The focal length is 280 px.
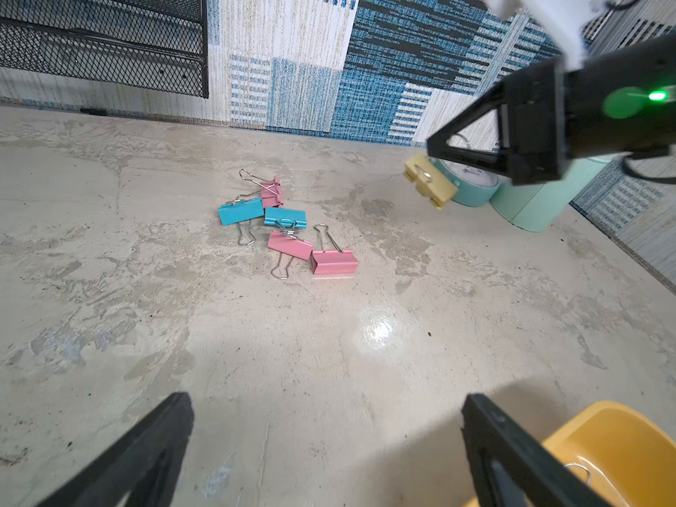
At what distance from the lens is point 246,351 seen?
24.7 cm

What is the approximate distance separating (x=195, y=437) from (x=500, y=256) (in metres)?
0.44

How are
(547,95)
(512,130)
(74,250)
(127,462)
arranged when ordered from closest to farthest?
1. (127,462)
2. (547,95)
3. (512,130)
4. (74,250)

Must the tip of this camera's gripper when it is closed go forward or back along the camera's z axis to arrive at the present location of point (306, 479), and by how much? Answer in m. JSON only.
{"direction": "forward", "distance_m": 0.106}

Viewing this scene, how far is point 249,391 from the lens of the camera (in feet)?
0.75

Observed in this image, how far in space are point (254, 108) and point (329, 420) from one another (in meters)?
0.47

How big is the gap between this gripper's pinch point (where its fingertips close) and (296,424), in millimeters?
150

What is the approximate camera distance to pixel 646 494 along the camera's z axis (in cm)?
24.5

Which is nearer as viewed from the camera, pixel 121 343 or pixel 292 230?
pixel 121 343

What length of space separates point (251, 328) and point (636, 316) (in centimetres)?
54.3

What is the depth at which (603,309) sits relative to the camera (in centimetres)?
42.2

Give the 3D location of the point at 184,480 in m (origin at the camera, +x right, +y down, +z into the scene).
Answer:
(-0.100, 0.137, 0.184)

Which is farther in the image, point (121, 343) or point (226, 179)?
point (226, 179)

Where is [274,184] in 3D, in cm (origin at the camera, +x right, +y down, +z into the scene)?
(-8.9, -8.9, 38.8)

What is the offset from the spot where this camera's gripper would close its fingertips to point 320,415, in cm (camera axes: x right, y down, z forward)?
(-1.2, 7.3, 13.4)

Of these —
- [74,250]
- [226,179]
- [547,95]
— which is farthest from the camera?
[226,179]

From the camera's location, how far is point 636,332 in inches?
16.02

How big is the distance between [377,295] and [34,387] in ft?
0.95

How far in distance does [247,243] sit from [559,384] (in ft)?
1.21

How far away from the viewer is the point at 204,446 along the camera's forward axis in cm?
19.8

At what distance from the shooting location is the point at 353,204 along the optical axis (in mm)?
427

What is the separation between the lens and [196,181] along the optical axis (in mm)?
369

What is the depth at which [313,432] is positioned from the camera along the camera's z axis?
22.2 centimetres

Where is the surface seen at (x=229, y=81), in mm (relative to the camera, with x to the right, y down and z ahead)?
(-178, -264, 452)

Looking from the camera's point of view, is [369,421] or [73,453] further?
[369,421]

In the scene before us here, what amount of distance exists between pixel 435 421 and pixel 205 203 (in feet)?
1.08

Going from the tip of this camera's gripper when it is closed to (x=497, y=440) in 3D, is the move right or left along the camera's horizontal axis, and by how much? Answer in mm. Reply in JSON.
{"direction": "right", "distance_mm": 46}
